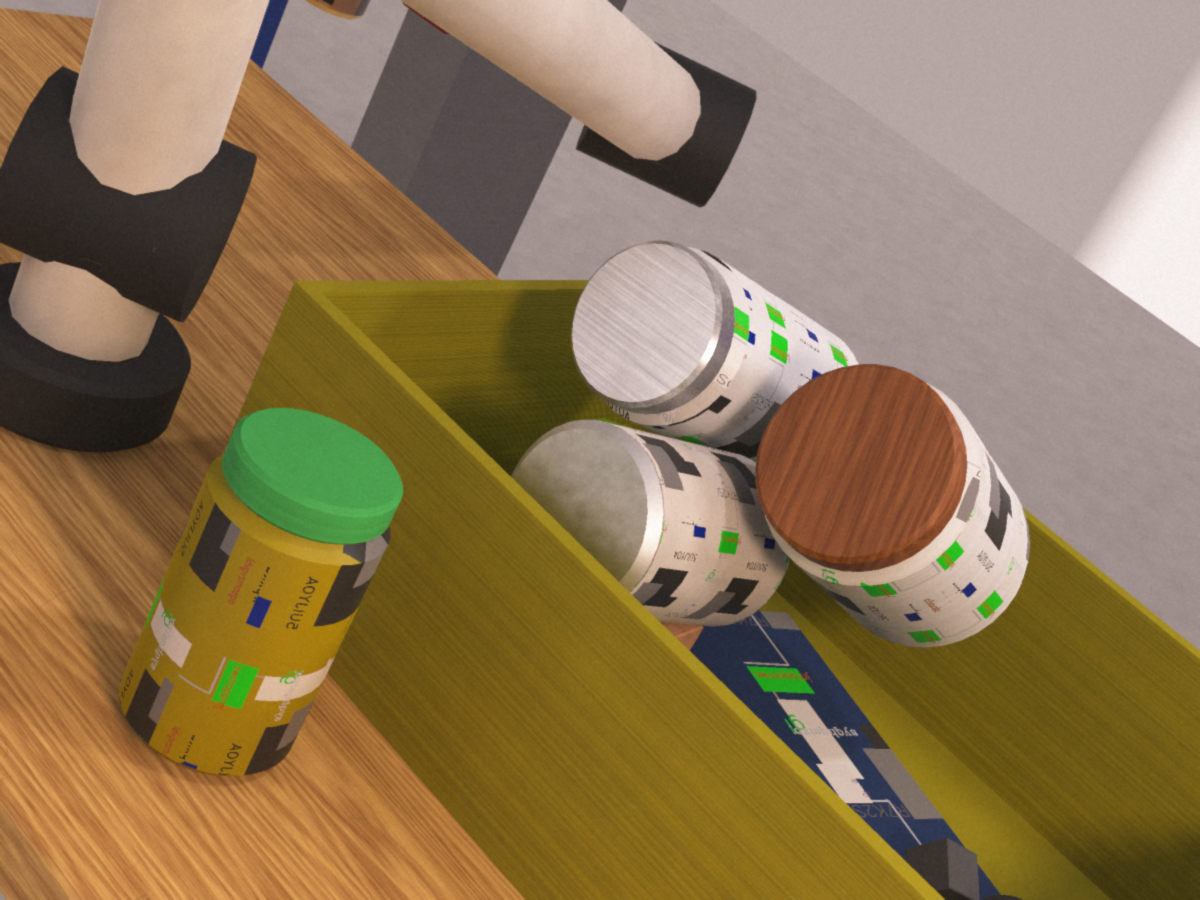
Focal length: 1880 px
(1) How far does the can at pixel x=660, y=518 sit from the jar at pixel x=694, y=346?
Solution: I get 3.1 in.
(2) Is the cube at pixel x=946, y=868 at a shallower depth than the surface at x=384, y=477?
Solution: No
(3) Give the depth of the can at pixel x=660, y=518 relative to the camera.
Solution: The depth is 27.2 in.
